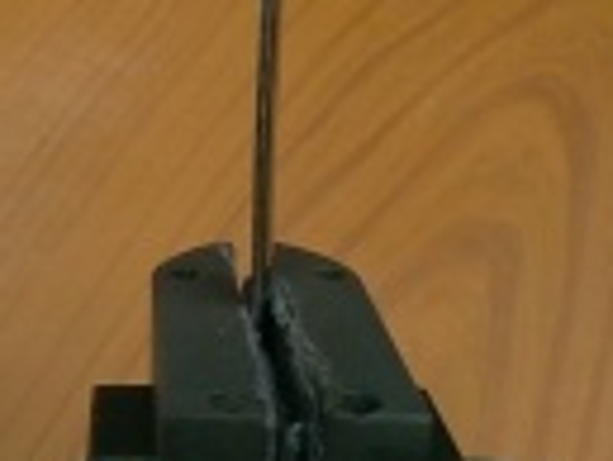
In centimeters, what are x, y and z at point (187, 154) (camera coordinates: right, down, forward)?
(-2.5, -1.5, 20.8)

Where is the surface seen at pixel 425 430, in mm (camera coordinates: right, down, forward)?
(9, 16, 82)

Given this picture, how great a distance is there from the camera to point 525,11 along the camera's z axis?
0.258 m

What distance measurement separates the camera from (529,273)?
8.37 inches

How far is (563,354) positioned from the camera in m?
0.203

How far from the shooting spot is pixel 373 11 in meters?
0.245

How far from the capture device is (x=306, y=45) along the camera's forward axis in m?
0.234

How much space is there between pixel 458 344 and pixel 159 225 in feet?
0.199

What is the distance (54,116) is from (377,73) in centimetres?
7.3

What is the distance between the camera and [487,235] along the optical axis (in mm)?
215

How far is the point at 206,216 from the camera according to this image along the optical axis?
7.91 inches

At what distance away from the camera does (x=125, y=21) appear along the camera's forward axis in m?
0.225

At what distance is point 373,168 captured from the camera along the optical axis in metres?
0.218

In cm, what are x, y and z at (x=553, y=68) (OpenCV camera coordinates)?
(5.5, -3.7, 24.8)

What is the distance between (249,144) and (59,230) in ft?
0.148

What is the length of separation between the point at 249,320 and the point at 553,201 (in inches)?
5.44
